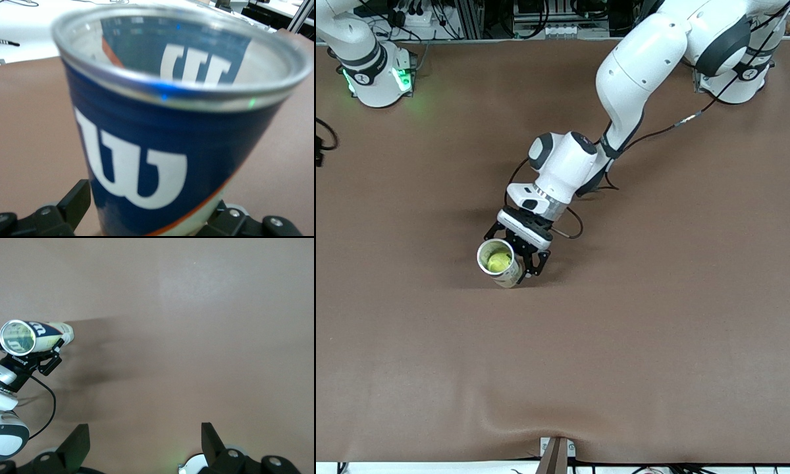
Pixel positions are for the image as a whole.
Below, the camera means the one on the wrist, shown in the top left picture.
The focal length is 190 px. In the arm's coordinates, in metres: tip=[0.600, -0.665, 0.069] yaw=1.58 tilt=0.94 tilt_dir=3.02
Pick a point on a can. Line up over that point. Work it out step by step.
Can: at (162, 148)
Spot straight below the gripper: (146, 192)
Offset right in the picture: about -0.002 m
Offset up in the picture: about -0.022 m, after correcting for the viewing angle (in raw pixels, the point is above the landing spot)
Picture right, in the arm's axes = (cos(yaw), sin(yaw)) = (cos(1.58), sin(1.58)) = (-0.009, 1.000)
Picture up, in the arm's axes = (-sin(yaw), cos(yaw)) = (-1.000, -0.009)
Move = offset right * picture right + offset up * picture up = -0.002 * (-0.009, 1.000) + (-0.022) * (-1.000, -0.009) = (0.022, -0.002) m
Goal = tip + move = (0.600, -0.665) + (0.022, -0.002) = (0.622, -0.667) m
Length of the move = sqrt(0.022^2 + (-0.002)^2) = 0.022 m
Lined up before moving (within 0.02 m)? 0.022 >= 0.02, so no
